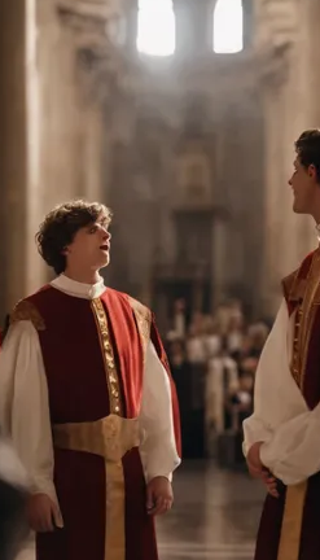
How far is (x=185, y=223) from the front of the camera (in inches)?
1674

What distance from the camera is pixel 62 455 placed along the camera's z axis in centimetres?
494

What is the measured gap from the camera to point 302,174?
432 cm

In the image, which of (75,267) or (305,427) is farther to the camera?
(75,267)

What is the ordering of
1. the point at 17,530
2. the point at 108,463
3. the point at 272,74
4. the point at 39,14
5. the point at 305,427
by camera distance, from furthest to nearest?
the point at 272,74, the point at 39,14, the point at 108,463, the point at 305,427, the point at 17,530

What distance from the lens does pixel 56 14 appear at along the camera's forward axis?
2665cm

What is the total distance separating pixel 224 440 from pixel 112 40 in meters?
15.3

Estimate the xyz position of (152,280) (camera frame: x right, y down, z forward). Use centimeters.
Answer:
(-20, 2, 4064)

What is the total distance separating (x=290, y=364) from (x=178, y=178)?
38503 mm

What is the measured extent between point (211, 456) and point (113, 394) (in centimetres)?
1754

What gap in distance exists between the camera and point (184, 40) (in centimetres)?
4413

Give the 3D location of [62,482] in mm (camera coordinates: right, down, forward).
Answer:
(-306, 638, 4915)

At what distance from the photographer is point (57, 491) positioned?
4.90 m

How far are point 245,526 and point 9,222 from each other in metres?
5.19

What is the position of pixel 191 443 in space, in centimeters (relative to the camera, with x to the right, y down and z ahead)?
(45, 237, 2262)

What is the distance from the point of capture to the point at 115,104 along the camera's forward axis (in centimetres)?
4227

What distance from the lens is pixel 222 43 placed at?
44123mm

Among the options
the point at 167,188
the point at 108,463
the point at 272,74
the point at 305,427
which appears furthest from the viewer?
the point at 167,188

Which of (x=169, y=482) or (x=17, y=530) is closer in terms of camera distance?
(x=17, y=530)

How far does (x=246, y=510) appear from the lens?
14353mm

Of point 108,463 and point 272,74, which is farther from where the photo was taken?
point 272,74

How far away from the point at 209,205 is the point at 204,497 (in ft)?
87.9

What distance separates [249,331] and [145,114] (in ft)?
57.6
